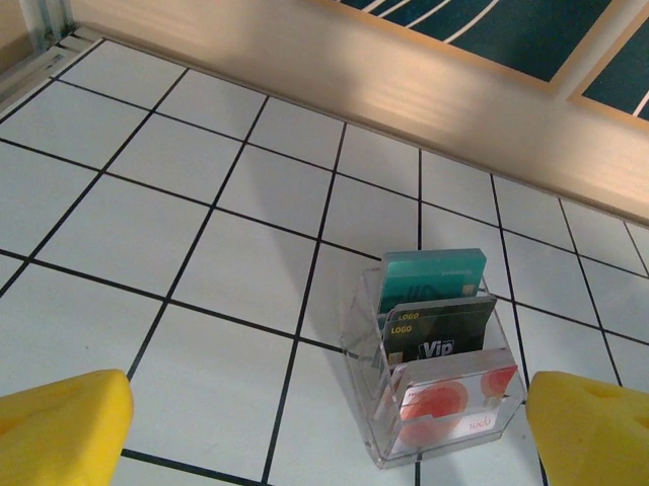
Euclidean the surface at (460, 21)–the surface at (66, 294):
455 mm
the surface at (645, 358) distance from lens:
390 mm
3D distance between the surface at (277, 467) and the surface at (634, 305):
422 mm
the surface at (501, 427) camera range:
297 mm
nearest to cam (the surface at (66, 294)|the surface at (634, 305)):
The surface at (66, 294)
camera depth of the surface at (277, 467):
246 mm
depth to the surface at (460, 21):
431 mm
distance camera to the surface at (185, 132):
406 mm
